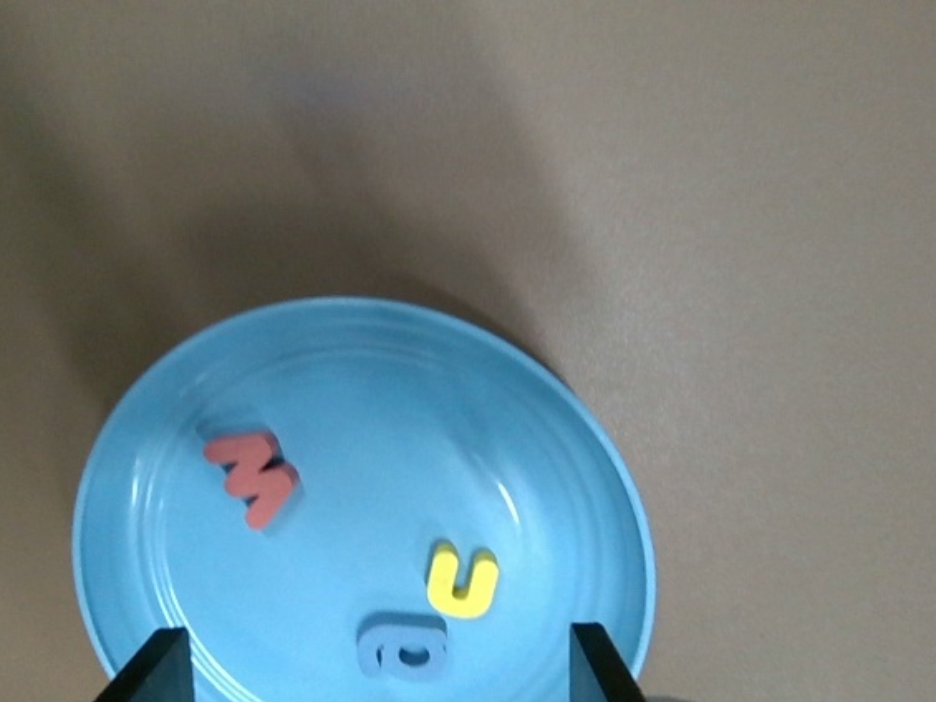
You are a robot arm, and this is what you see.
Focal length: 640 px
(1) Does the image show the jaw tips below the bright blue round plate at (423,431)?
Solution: yes
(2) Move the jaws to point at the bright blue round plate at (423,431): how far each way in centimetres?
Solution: 1.1 cm right; 4.3 cm up
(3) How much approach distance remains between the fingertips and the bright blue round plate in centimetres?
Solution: 5.9 cm
